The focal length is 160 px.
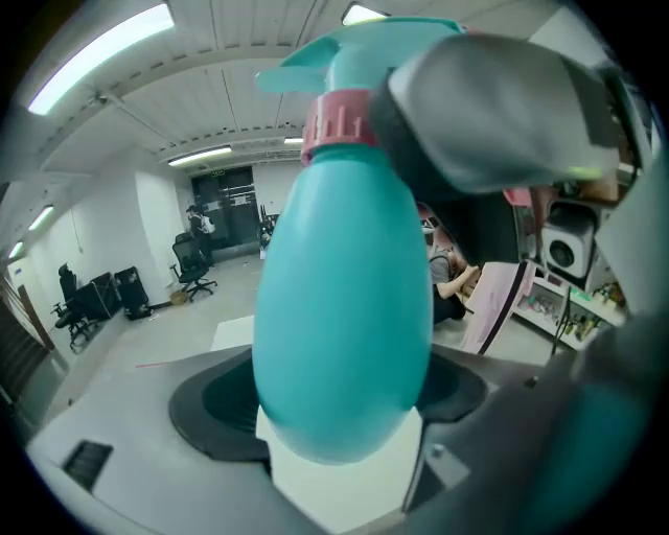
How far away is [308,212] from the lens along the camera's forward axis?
0.326 feet

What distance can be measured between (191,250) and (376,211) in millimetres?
3533

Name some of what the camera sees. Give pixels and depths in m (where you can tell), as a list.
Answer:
- teal spray bottle (345, 313): 0.078 m
- pink collar (337, 123)

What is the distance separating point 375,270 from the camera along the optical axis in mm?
80

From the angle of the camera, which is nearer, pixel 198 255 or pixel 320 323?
pixel 320 323

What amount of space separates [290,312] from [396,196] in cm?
9.9

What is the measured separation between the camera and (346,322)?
78mm

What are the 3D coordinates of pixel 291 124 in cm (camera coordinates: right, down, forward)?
(-82.2, -278.5, 239.0)

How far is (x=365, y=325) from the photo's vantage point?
0.08 metres

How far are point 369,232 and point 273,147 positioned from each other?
173.11 inches

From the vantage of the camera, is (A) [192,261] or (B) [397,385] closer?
(B) [397,385]

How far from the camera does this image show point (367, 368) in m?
0.08

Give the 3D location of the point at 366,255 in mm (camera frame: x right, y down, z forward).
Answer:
(17, -6, 80)

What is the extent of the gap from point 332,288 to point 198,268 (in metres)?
3.48

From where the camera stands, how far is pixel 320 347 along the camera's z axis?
0.260ft

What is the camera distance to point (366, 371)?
0.262 ft

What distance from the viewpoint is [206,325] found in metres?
1.71

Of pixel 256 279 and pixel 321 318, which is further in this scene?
pixel 256 279
